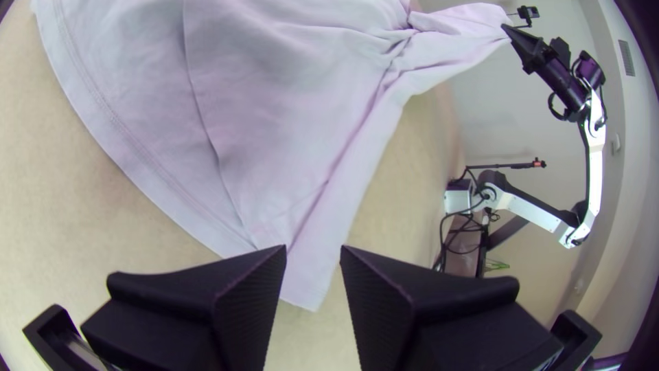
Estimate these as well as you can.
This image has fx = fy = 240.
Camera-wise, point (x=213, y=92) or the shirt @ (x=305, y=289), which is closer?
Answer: point (x=213, y=92)
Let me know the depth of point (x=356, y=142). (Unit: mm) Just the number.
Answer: 224
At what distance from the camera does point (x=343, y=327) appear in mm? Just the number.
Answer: 221
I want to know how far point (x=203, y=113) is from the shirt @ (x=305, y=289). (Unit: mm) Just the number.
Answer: 150
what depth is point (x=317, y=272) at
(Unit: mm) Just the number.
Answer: 188
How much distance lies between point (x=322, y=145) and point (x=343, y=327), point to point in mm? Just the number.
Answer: 188
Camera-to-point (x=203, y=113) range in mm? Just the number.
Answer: 126
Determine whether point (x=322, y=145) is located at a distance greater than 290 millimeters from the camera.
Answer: no
